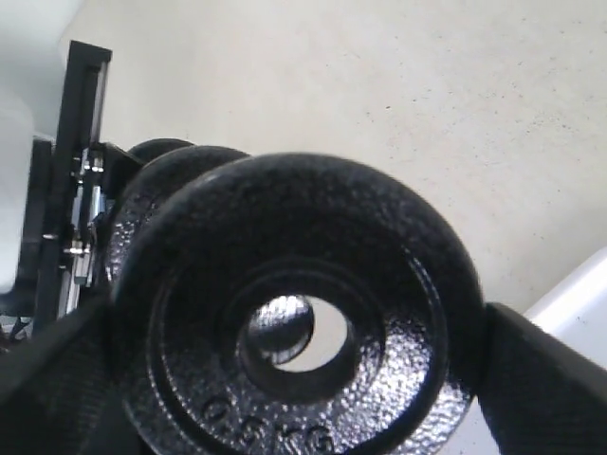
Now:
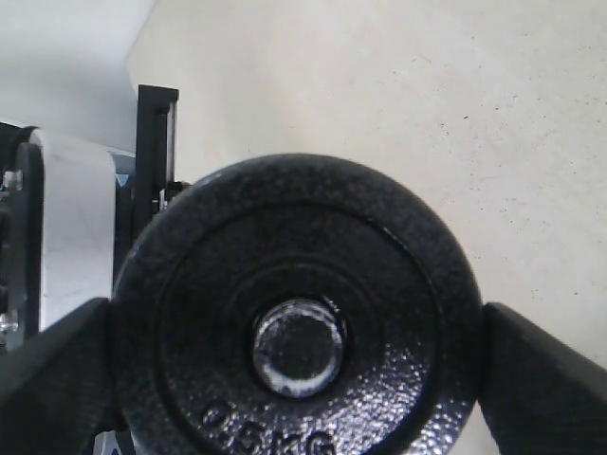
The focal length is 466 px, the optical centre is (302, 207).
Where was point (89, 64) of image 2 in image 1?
[16, 43]
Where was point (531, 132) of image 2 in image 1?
[442, 121]
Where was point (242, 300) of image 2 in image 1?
moved
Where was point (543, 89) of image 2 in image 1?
[453, 84]
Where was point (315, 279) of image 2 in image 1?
moved
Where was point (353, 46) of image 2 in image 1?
[289, 40]
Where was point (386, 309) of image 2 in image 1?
moved
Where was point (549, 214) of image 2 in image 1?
[454, 191]
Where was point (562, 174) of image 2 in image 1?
[466, 157]
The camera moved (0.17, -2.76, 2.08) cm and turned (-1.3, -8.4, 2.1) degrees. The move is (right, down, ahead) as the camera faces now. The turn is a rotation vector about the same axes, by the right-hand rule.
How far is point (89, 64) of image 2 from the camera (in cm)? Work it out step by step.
Same point in image 1: (16, 43)
Lens distortion: small
Corrected for the turn = (16, 43) rotated by (1.3, 8.4, -2.1) degrees = (96, 52)
Shift in y = 52 − 64 = -12 px
Pixels from centre = 52 − 207 = -155 px
Depth = (focal length × move down − pixels from centre × move ahead) ÷ shift = (466 × (-2.76) − (-155) × 2.08) ÷ (-12) = (-1286.16 − (-322.4)) ÷ (-12) = -963.76 ÷ (-12) = 80.3 cm
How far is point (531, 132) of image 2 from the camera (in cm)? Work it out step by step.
Same point in image 1: (442, 121)
Lens distortion: small
Corrected for the turn = (442, 121) rotated by (1.3, 8.4, -2.1) degrees = (518, 98)
Shift in y = 98 − 132 = -34 px
Pixels from centre = 98 − 207 = -109 px
Depth = (focal length × move down − pixels from centre × move ahead) ÷ shift = (466 × (-2.76) − (-109) × 2.08) ÷ (-34) = (-1286.16 − (-226.72)) ÷ (-34) = -1059.44 ÷ (-34) = 31.2 cm
